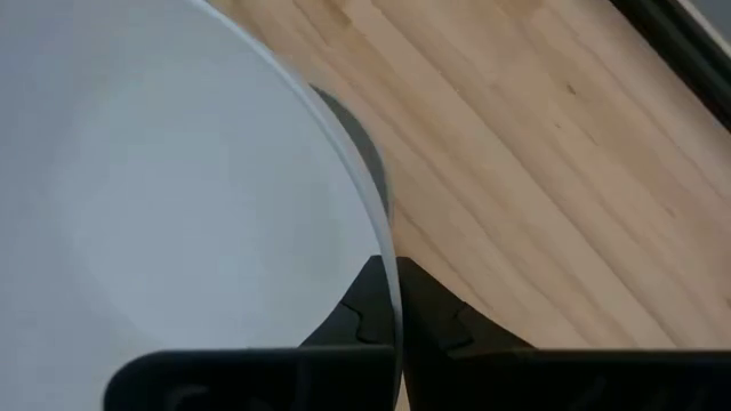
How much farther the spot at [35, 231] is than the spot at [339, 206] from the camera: 0.020m.
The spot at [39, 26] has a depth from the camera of 0.119m.
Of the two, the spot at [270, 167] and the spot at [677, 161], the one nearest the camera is the spot at [270, 167].
